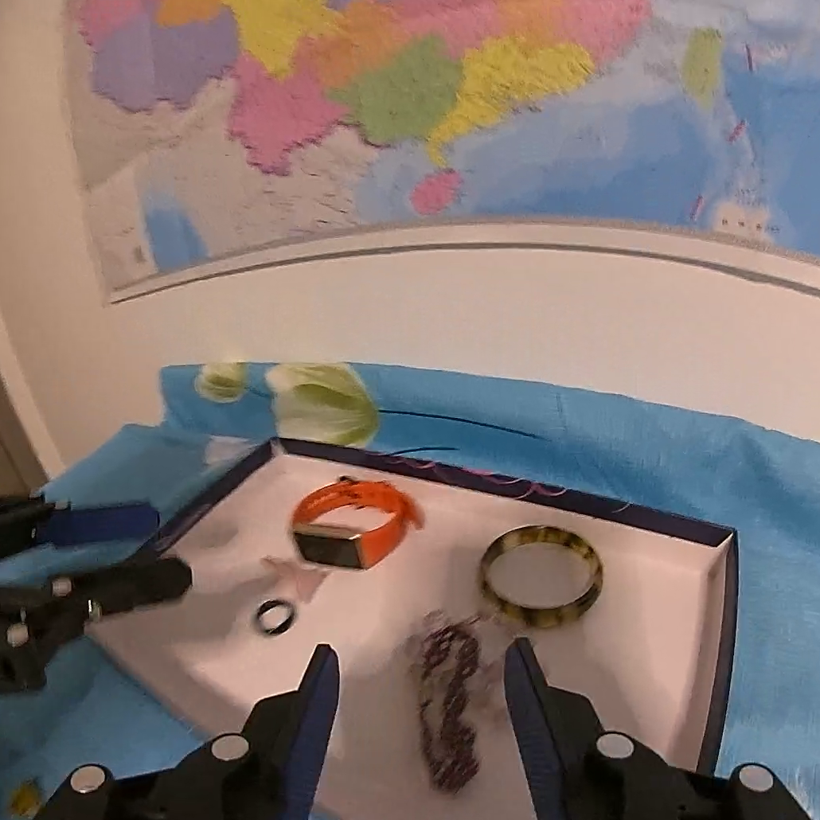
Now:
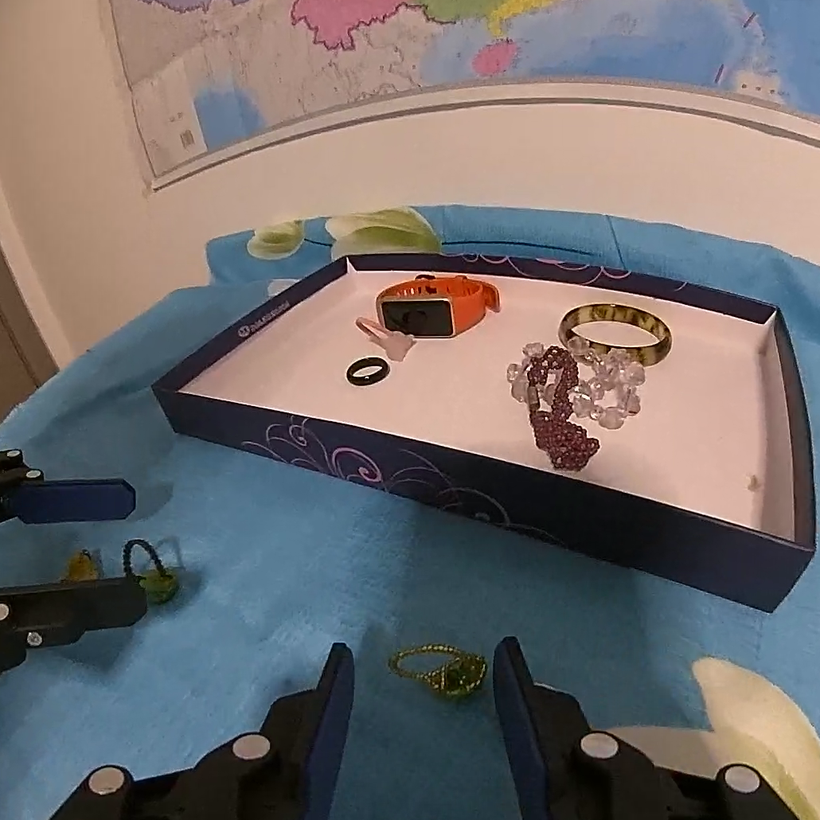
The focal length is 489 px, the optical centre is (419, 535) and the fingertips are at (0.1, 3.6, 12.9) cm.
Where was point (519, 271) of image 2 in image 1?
[445, 479]
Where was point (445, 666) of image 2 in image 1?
out of view
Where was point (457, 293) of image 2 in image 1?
[378, 507]
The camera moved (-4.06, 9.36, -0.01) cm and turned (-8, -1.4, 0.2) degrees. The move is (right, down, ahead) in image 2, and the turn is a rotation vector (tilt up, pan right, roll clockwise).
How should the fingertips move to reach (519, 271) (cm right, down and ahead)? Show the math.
Match in image 1: (445, 479)
Lens distortion: too large to triangulate
Estimated depth ≈ 26.6 cm
Right of the camera ≈ 6.2 cm
Down from the camera ≈ -16.3 cm
From the fingertips = (right, down, depth) - fingertips = (6.2, -16.3, 26.6) - (0.1, 3.6, 12.9) = (6.1, -19.9, 13.7) cm
Between the fingers? no
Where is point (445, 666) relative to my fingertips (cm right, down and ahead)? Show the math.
Match in image 1: out of view, so can't triangulate
Estimated depth ≈ 13.4 cm
Right of the camera = (x - centre x) × depth / focal length = (445 - 419) × 13.4 / 489 = 0.7 cm
Down from the camera = (y - centre y) × depth / focal length = (666 - 535) × 13.4 / 489 = 3.6 cm
From the fingertips = (right, down, depth) - fingertips = (0.7, 3.6, 13.4) - (0.1, 3.6, 12.9) = (0.6, 0.0, 0.5) cm
Between the fingers? yes
